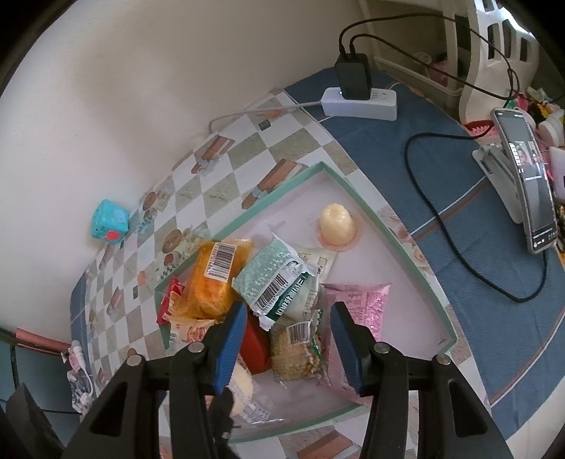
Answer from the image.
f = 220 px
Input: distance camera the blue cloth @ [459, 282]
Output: Maybe 16.2 centimetres.
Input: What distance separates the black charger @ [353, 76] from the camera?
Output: I'd say 21.0 centimetres.
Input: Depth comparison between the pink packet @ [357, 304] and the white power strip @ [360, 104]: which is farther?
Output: I think the white power strip.
